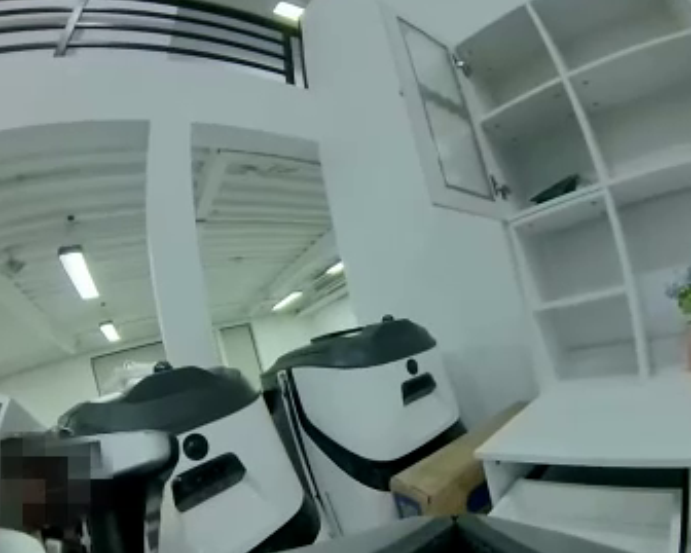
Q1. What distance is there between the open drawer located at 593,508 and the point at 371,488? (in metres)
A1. 0.609

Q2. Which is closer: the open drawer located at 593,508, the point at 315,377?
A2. open drawer located at 593,508

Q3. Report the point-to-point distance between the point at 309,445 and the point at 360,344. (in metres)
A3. 0.376

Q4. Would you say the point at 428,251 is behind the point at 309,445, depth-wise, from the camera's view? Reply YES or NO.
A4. YES

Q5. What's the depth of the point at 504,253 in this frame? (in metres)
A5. 1.041

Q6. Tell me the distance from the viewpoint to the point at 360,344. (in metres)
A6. 0.924

